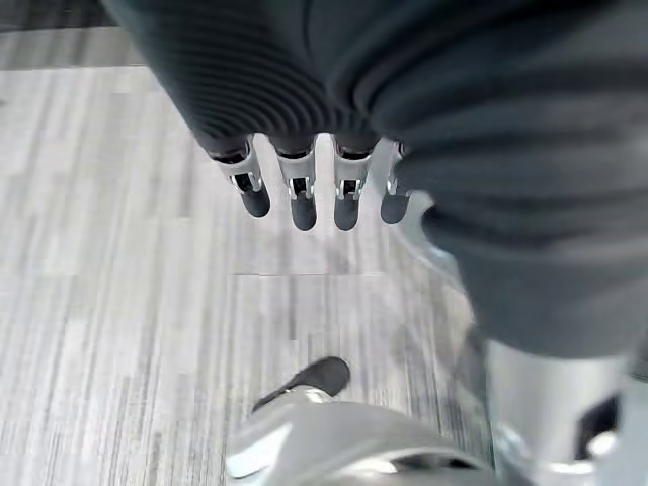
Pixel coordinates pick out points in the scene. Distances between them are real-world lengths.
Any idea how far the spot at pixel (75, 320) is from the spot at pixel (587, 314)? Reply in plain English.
It's about 699 mm.
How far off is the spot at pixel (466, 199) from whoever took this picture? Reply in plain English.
Its depth is about 63 mm.
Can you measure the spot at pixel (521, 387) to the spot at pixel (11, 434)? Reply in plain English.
That's roughly 734 mm.
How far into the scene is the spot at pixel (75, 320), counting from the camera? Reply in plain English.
Estimated at 547 mm.
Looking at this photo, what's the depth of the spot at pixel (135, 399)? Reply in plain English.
About 518 mm.
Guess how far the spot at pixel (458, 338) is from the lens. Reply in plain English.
Maybe 571 mm.
